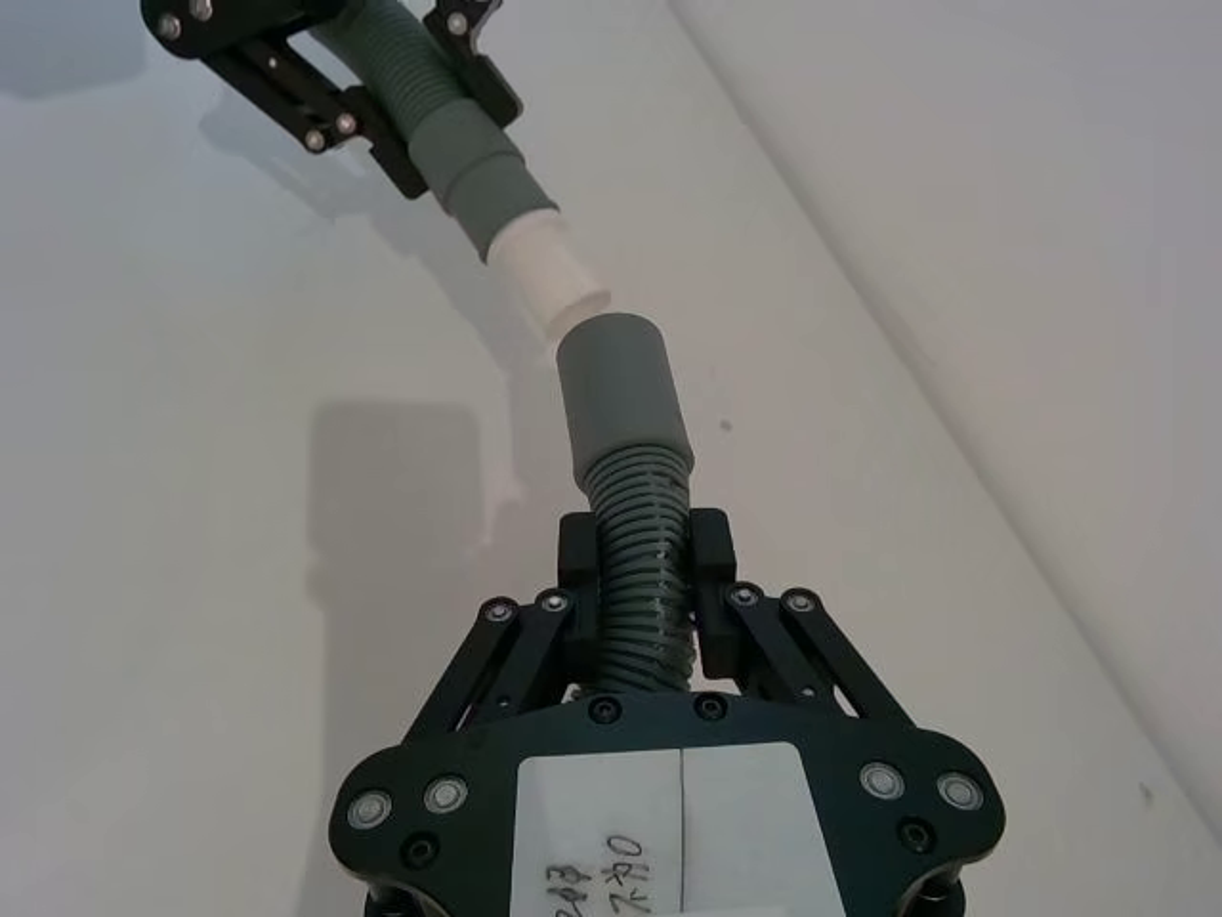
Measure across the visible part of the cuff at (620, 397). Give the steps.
Physical span ~ 2.7 cm
Endpoints: (566, 407), (675, 387)
Span in pixels = sqrt((675 - 566)**2 + (407 - 387)**2) = 111 px
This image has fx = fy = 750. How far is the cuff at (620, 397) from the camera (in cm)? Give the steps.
Distance from the camera = focal length * physical span / span in pixels = 750 * 2.7 / 111 = 18.2 cm
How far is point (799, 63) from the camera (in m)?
0.491
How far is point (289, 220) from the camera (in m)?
0.294
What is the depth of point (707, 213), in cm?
41.9
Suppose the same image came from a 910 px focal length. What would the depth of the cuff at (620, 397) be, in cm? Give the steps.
Distance from the camera = focal length * physical span / span in pixels = 910 * 2.7 / 111 = 22.1 cm
